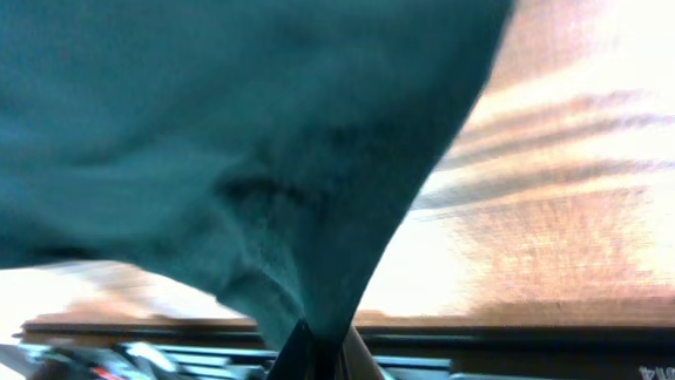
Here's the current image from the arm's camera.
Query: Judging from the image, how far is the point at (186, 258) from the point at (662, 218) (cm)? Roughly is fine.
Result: 21 centimeters
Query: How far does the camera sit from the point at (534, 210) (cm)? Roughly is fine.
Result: 14 centimeters
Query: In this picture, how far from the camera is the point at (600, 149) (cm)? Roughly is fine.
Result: 12 centimeters
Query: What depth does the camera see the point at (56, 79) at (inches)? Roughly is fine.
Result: 5 inches
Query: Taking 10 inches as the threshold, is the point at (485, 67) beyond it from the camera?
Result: No
